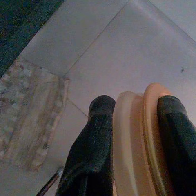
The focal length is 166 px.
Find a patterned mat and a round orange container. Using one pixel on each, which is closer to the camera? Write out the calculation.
Patterned mat: pixel (27, 115), depth ~ 62.1 cm
Round orange container: pixel (133, 143), depth ~ 7.1 cm
Depths: 7.1 < 62.1
Closer to the camera: round orange container
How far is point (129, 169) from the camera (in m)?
0.066
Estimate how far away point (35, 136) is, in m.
0.626
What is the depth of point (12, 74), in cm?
61.3
